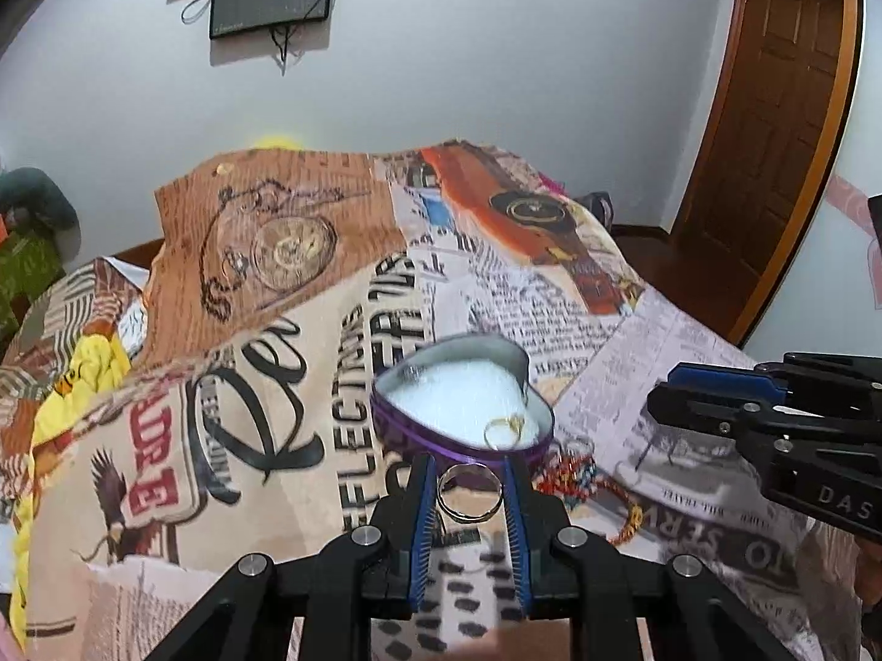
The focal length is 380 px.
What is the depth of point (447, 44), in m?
0.981
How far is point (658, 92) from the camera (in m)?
1.337
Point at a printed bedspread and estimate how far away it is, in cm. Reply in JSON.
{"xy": [304, 271], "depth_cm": 46.6}
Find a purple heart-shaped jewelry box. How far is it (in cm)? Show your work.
Pixel: (400, 432)
Opposite edges: (370, 404), (548, 404)
Size in pixels = 548 − 370 = 178 px
Actual size ≈ 9.8 cm
Distance from the camera = focal length × actual size / size in pixels = 380 × 9.8 / 178 = 20.9 cm
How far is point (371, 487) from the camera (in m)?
0.201
